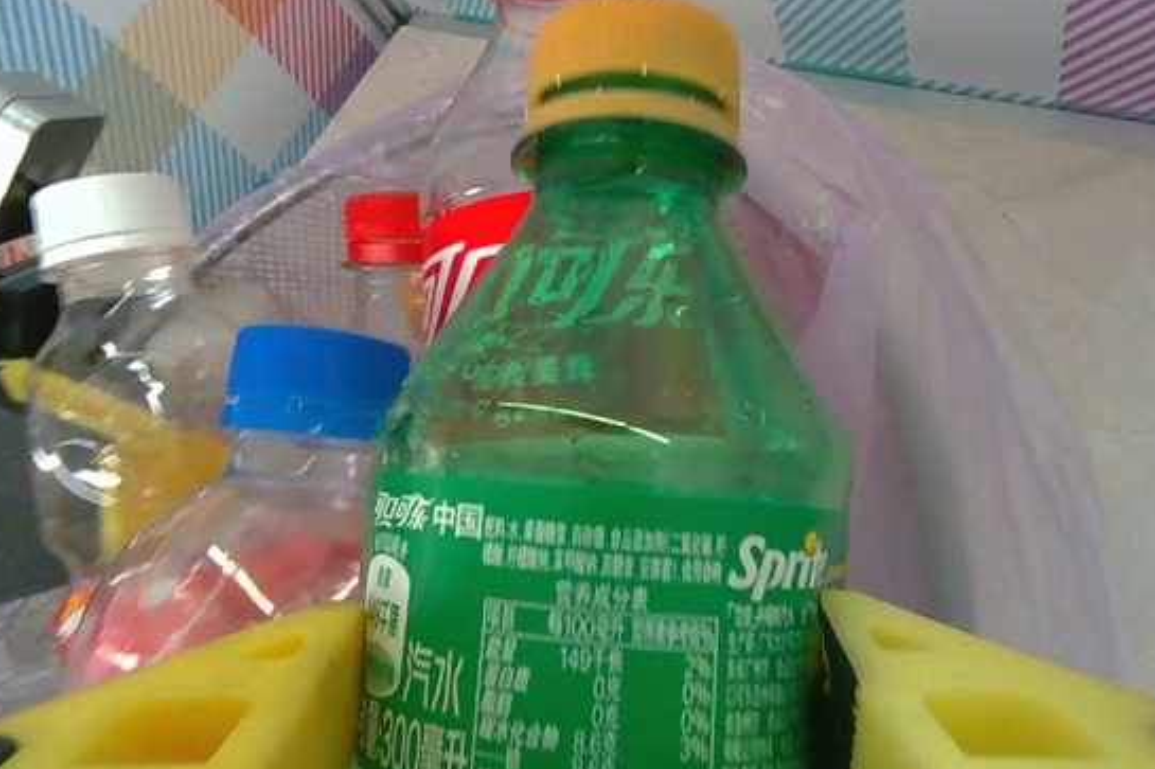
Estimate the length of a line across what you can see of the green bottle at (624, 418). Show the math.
Physical size ≈ 4.8 cm
Endpoints: (396, 402), (838, 433)
Size in pixels = √((838 − 396)² + (433 − 402)²) = 443 px
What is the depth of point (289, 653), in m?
0.08
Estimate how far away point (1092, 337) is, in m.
0.41
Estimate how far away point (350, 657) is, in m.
0.08
